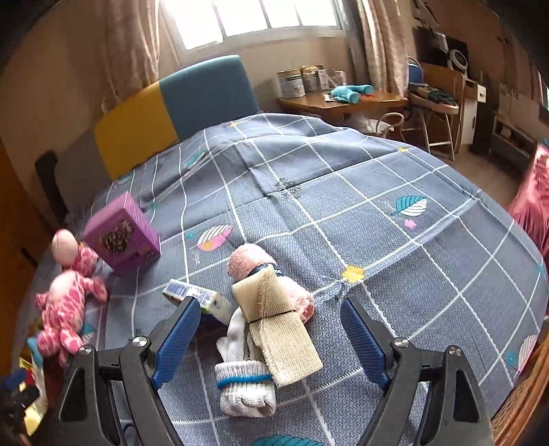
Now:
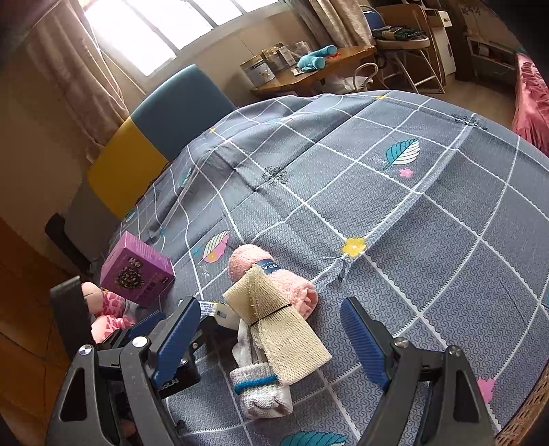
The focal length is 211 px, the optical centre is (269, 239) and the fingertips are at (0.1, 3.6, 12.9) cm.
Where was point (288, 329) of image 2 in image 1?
[290, 333]
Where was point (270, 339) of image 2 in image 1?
[271, 339]
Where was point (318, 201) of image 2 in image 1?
[327, 225]
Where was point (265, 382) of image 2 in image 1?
[256, 380]
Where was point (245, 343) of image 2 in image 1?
[238, 338]
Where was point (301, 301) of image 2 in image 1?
[303, 309]
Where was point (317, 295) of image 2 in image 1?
[313, 308]
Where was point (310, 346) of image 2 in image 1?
[307, 352]
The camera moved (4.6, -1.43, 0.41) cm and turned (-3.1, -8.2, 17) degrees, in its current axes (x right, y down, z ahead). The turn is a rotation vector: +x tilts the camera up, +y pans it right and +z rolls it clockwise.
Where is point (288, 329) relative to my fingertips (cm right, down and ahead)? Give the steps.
Same point in image 1: (290, 333)
Lens distortion: small
Corrected for the turn = (290, 333) rotated by (3.1, 8.2, -17) degrees = (345, 308)
Shift in x = 345 - 288 = 57 px
Pixels from centre = 345 - 269 = 76 px
Depth = (focal length * move right - pixels from centre * move ahead) / shift = (211 * 4.6 - 76 * 0.41) / 57 = (970.6 - 31.16) / 57 = 939.44 / 57 = 16.5 cm
Right of the camera ≈ 1.6 cm
Down from the camera ≈ 7.5 cm
Offset = (right, down, depth) - fingertips = (1.6, 7.5, 16.5) - (0.1, 3.6, 12.9) = (1.5, 3.9, 3.6) cm
Would the fingertips close on that exact spot? no
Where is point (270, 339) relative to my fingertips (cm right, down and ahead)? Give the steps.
Same point in image 1: (271, 339)
Lens distortion: small
Corrected for the turn = (271, 339) rotated by (3.1, 8.2, -17) degrees = (328, 318)
Shift in x = 328 - 270 = 58 px
Pixels from centre = 328 - 269 = 59 px
Depth = (focal length * move right - pixels from centre * move ahead) / shift = (211 * 4.6 - 59 * 0.41) / 58 = (970.6 - 24.19) / 58 = 946.41 / 58 = 16.3 cm
Right of the camera ≈ 0.1 cm
Down from the camera ≈ 8.4 cm
Offset = (right, down, depth) - fingertips = (0.1, 8.4, 16.3) - (0.1, 3.6, 12.9) = (0.0, 4.8, 3.4) cm
Would the fingertips close on that exact spot? no
